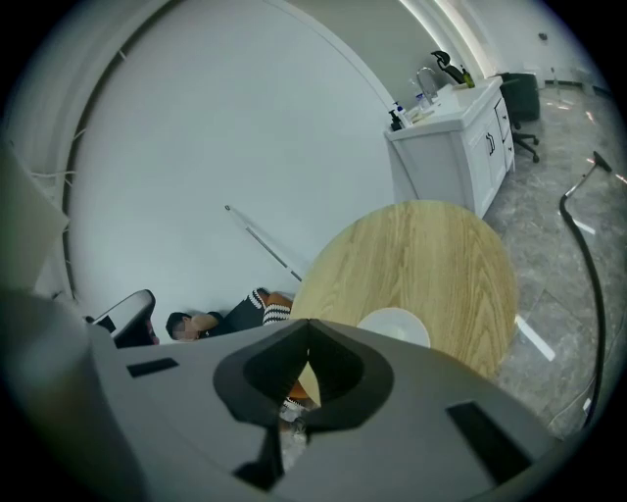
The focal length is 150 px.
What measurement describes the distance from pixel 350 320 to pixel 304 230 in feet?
2.202

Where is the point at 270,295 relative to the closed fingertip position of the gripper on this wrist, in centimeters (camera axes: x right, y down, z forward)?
(-30.0, 29.4, 94.5)

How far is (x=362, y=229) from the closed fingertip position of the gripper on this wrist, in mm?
447

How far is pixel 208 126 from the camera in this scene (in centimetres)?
54.5

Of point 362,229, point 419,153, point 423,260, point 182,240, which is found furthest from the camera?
point 182,240

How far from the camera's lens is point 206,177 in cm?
66.1

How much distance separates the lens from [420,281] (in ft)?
0.814

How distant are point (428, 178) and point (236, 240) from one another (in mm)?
1258

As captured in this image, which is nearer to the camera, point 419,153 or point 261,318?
point 419,153

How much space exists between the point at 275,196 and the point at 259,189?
0.099 meters

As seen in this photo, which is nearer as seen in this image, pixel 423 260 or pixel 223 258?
pixel 423 260

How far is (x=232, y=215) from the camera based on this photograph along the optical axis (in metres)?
0.781

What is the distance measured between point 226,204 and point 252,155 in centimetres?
30.3

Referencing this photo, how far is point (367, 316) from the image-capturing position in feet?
0.944

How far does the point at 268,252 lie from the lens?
3.042 ft

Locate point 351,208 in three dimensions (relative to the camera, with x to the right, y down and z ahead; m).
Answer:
(0.247, -0.257, 0.905)

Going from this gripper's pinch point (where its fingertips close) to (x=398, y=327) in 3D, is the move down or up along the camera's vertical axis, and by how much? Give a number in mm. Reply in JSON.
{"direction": "down", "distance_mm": 91}

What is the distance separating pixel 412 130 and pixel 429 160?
0.189 metres

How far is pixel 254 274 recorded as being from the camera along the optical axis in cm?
97.4

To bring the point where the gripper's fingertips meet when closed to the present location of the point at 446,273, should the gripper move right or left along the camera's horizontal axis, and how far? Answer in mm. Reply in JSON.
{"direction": "right", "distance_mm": 255}

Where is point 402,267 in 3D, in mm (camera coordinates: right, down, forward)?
(201, 41, 300)

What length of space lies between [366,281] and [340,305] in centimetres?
9.0

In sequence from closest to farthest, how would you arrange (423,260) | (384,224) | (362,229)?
(423,260)
(384,224)
(362,229)

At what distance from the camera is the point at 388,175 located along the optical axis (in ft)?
2.793

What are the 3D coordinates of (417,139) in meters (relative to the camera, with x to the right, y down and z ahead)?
(0.559, -0.578, 0.578)

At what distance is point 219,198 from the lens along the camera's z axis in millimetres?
728

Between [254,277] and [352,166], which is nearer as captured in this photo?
[352,166]
